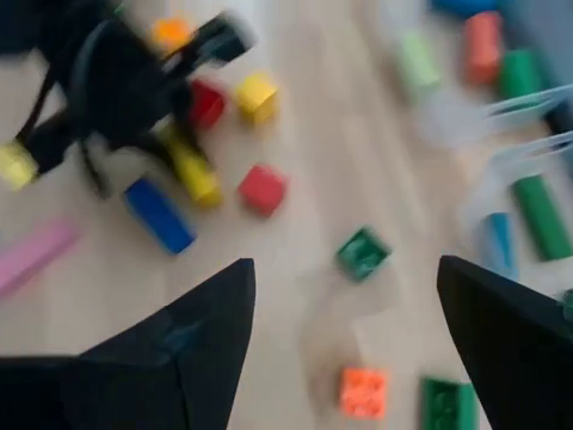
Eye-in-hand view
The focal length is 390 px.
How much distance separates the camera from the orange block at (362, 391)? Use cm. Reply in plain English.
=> Looks like 27.9 cm.
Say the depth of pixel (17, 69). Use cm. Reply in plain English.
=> 39.6 cm from the camera.
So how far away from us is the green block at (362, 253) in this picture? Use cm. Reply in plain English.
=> About 31.3 cm from the camera.
